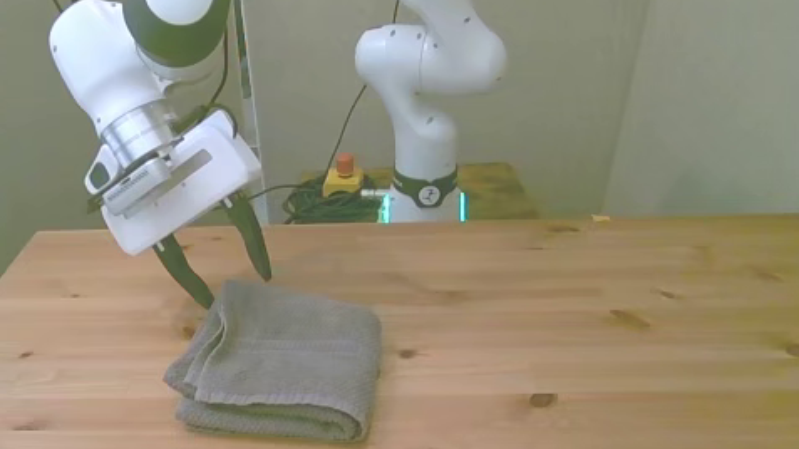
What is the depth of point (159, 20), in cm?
61.0
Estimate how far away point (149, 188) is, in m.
0.730
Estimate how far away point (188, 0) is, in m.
0.613
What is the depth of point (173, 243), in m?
0.758
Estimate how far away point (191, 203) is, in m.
0.714
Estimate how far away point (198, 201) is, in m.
0.710
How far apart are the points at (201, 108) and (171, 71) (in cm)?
4.8
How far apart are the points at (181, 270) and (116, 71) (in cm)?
22.4
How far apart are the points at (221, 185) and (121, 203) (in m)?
0.136
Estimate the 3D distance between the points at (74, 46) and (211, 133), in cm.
16.6
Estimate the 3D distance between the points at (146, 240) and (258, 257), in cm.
13.6
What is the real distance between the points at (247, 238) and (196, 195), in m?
0.071
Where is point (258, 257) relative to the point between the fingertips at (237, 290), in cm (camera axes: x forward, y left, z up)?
-3.0, -2.8, 3.7
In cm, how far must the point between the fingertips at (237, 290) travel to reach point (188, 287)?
5.8
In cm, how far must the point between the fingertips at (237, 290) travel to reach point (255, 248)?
6.1
